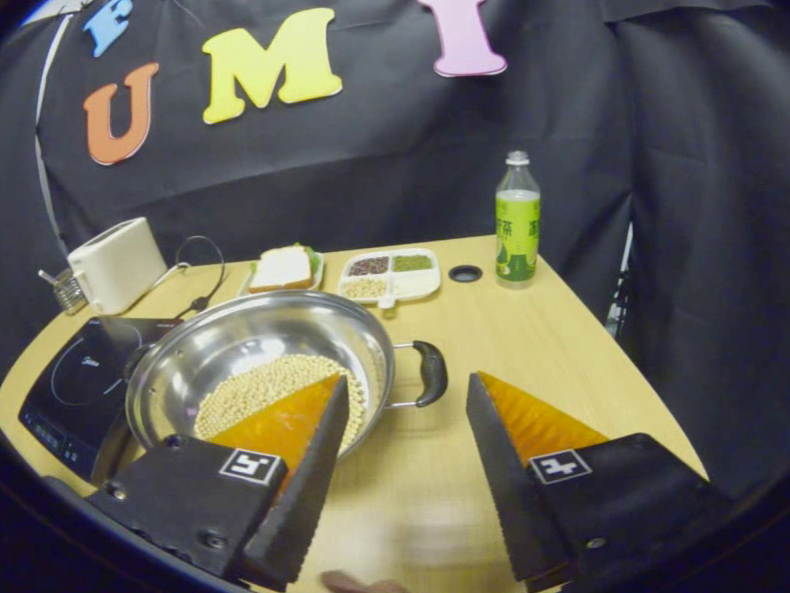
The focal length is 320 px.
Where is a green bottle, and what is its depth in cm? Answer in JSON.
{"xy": [519, 190], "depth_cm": 39.1}
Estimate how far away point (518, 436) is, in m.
0.084
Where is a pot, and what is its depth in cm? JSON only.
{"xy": [267, 325], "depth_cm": 35.3}
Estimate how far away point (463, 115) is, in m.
0.670
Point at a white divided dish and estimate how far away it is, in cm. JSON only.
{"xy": [383, 288], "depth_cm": 48.7}
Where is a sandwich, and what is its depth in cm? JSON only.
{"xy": [285, 270], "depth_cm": 53.0}
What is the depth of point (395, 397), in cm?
29.7
